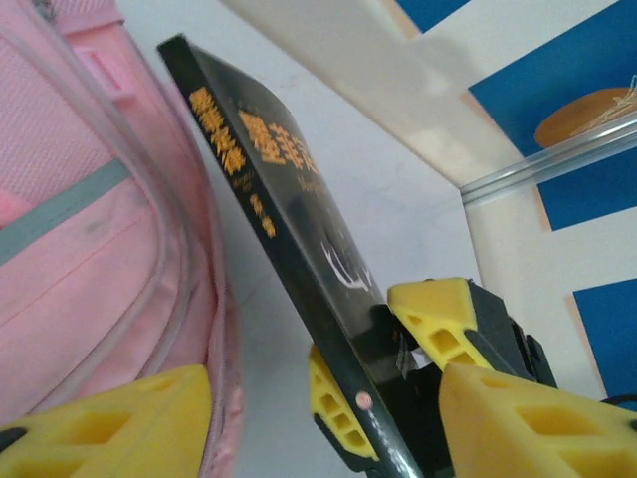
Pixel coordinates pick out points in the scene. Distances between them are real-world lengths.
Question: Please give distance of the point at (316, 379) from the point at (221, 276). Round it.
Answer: 0.08 meters

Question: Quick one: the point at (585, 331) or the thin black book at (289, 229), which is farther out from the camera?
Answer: The point at (585, 331)

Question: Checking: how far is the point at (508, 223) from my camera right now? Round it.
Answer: 0.75 meters

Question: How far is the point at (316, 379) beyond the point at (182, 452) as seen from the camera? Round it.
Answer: 0.13 meters

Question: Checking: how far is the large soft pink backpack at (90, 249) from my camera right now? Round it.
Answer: 0.17 meters

